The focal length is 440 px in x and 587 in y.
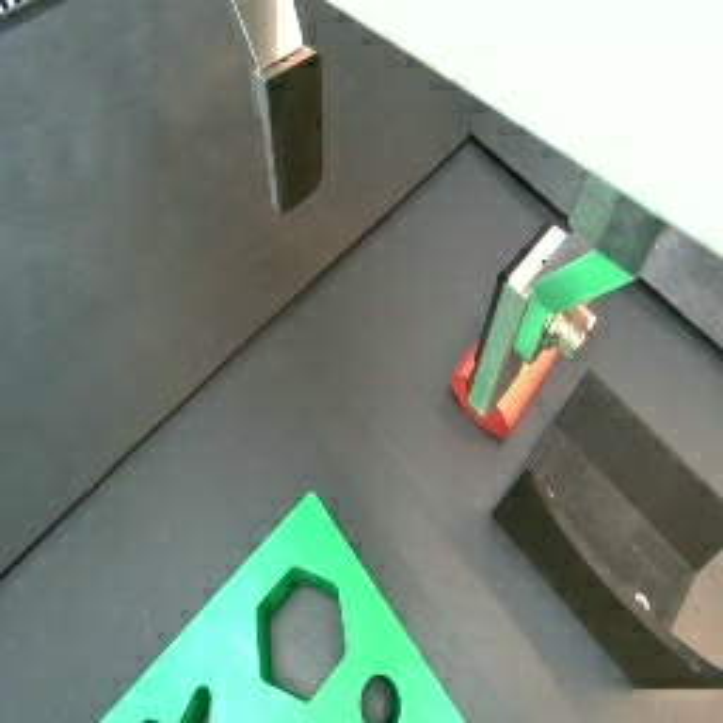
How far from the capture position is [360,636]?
0.246m

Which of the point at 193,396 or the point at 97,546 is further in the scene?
the point at 193,396

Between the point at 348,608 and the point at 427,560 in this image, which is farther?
the point at 427,560

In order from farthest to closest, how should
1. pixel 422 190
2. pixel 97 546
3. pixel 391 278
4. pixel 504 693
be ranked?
pixel 422 190, pixel 391 278, pixel 97 546, pixel 504 693

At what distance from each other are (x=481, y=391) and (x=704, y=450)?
0.321 meters

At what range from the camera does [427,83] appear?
1.399ft

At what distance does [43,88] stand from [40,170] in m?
0.038

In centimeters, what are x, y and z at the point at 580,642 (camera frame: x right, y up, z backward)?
(15.2, -13.9, -29.2)

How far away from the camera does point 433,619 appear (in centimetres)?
29.6

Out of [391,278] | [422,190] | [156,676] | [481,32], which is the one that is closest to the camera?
[481,32]

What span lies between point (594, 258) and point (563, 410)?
0.883ft

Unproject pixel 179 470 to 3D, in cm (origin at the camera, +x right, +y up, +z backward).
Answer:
(-13.1, -6.0, -33.2)

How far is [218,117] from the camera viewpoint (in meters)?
0.332

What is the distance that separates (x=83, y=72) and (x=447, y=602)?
0.358 metres

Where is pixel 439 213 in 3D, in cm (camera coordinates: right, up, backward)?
(8.4, 11.1, -43.3)

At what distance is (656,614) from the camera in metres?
0.292

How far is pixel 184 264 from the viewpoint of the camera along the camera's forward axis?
13.12 inches

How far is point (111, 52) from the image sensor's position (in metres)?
0.292

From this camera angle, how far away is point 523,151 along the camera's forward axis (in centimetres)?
44.1

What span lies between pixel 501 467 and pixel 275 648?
189 millimetres

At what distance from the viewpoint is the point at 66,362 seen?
301 mm

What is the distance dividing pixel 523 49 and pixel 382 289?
33.2cm
